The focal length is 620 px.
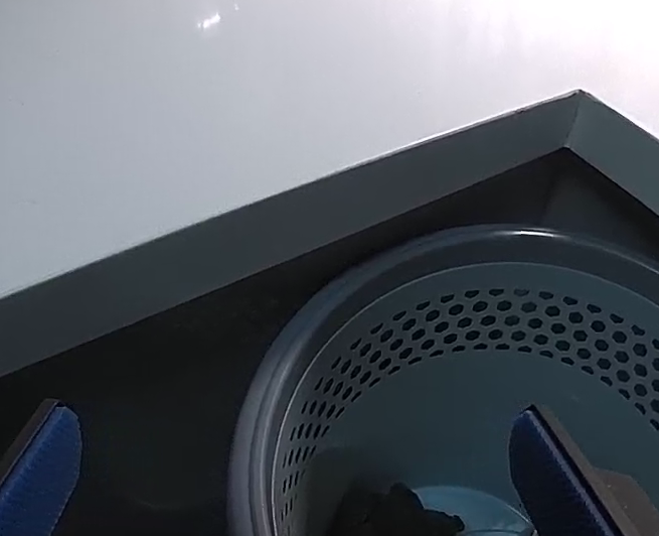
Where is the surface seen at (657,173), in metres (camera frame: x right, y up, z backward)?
(0.164, 0.045, -0.275)

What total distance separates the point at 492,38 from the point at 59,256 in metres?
0.266

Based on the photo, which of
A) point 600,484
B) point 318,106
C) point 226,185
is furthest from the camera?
point 318,106

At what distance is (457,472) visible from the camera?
43.6 centimetres

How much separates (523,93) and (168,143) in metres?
0.172

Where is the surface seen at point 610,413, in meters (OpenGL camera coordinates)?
(0.176, -0.092, -0.351)

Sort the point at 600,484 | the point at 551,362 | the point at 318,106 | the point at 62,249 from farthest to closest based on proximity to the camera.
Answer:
the point at 551,362, the point at 318,106, the point at 62,249, the point at 600,484

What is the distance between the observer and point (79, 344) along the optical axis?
0.233 metres

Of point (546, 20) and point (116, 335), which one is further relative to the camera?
point (546, 20)

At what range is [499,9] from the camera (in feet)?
1.208

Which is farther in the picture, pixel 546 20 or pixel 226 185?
pixel 546 20

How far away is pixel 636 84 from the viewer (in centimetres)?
30.7

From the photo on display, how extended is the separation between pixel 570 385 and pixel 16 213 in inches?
12.72

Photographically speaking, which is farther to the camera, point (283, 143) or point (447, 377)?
point (447, 377)

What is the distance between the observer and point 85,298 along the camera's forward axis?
0.201 meters

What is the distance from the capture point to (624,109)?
0.284 m

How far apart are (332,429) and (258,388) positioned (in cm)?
10.1

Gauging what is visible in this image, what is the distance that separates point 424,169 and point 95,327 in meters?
0.151

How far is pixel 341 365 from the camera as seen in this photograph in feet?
1.002

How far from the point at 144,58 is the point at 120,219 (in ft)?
0.427

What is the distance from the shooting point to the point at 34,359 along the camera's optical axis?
0.204 meters

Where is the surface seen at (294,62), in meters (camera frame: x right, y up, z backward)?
(-0.017, 0.102, -0.296)

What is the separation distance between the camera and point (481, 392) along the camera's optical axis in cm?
38.6
